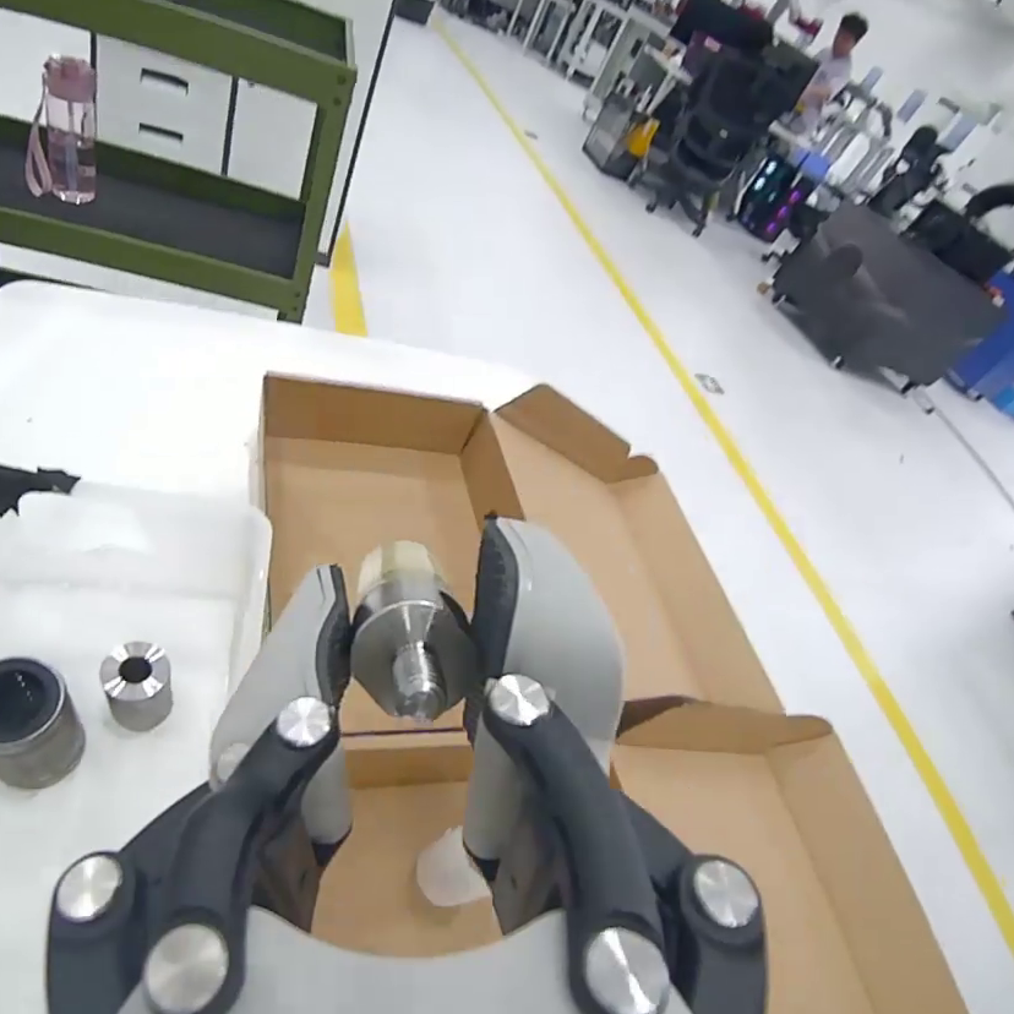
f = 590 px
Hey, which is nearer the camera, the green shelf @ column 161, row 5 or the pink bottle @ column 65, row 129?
the green shelf
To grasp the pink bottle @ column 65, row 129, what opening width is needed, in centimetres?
10.3 cm
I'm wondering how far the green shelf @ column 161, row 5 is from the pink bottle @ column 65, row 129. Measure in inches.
15.0 in
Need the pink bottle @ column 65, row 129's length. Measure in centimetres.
21.5 cm
